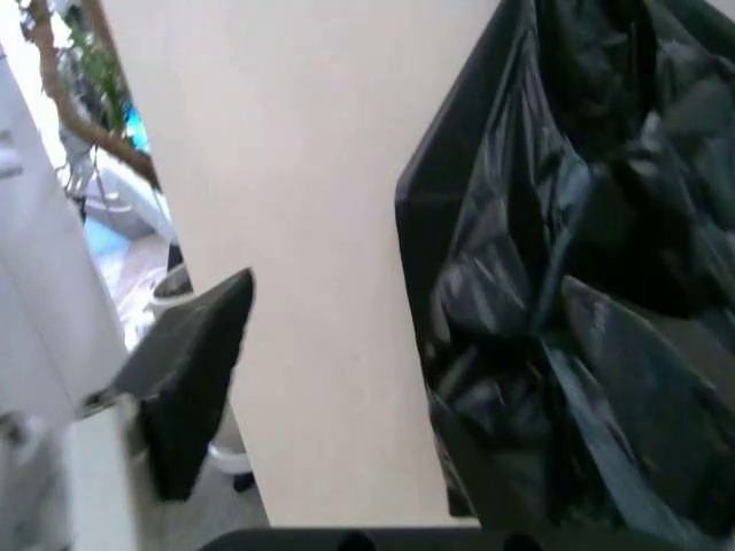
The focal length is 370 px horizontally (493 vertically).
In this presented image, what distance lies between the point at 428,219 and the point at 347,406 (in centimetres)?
25.8

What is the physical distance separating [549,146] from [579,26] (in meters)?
0.060

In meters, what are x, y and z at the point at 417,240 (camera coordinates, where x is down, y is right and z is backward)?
(-0.024, 0.049, -0.343)

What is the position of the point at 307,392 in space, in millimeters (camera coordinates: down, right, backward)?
(125, -81, -533)

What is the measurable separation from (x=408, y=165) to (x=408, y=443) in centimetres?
27.8

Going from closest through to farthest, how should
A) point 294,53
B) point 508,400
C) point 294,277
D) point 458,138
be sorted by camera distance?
point 508,400
point 458,138
point 294,53
point 294,277

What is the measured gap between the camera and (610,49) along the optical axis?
0.236 meters

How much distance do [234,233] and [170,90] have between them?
15.0 cm

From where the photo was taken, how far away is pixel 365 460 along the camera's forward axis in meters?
0.528

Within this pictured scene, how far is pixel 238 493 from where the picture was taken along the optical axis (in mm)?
1119

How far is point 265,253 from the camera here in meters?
0.478

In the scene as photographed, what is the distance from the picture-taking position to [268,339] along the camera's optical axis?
20.91 inches

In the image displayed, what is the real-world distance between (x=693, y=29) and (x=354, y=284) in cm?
32.0

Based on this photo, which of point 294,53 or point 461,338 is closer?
point 461,338

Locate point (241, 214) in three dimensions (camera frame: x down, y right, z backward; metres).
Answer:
(-0.058, -0.155, -0.474)

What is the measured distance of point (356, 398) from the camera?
49.5 centimetres

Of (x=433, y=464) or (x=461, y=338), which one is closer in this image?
(x=461, y=338)

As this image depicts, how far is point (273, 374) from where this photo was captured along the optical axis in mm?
552

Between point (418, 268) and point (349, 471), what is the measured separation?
0.309 metres

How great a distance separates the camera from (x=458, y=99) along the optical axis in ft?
0.964

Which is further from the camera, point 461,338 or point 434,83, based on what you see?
point 434,83

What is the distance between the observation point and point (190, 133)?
46.5 cm

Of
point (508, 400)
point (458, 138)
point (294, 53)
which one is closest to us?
point (508, 400)
